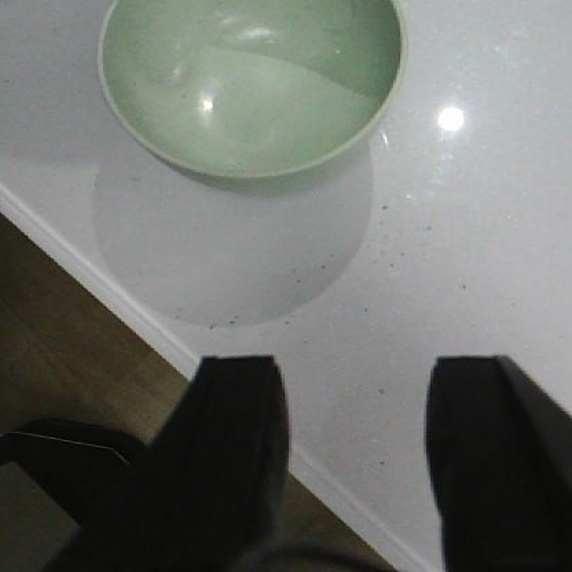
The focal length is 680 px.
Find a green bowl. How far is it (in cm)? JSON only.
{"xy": [255, 43], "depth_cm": 34.6}
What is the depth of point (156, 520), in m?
0.077
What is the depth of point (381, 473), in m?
0.285
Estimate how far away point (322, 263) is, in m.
0.321
